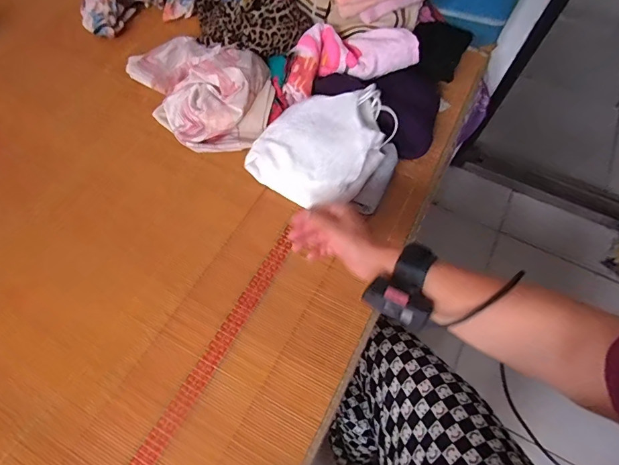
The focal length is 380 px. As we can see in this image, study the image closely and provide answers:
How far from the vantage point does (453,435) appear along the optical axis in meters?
0.488

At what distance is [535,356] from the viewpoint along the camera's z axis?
378mm

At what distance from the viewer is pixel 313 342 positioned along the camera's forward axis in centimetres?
52.1

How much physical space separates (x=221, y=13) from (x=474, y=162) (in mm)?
1056

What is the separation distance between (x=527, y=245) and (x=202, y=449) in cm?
136.2

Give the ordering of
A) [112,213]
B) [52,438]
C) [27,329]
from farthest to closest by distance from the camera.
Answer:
[112,213]
[27,329]
[52,438]

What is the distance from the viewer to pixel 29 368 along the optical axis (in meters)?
0.457

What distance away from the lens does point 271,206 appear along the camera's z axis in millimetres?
634

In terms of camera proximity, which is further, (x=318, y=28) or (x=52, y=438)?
(x=318, y=28)

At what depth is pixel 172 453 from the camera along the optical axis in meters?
0.428

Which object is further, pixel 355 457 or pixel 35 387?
pixel 355 457

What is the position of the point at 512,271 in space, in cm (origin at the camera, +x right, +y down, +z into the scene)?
(74.0, 15.0, 151.2)

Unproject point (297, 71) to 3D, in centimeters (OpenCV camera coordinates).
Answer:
(-2.6, -28.4, 70.5)

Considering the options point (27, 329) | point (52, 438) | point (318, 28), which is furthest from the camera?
point (318, 28)

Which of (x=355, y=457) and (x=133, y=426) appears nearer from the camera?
(x=133, y=426)

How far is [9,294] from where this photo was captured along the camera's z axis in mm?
499

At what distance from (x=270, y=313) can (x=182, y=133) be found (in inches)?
14.44

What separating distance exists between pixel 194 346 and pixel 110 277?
0.163 meters

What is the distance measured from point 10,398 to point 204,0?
0.864 metres

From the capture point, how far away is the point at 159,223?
58.0 centimetres

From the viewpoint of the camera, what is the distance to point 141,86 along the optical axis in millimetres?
747

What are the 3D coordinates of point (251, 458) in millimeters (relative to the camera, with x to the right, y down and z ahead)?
(-69, 269, 434)

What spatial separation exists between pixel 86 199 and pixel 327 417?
1.573 ft
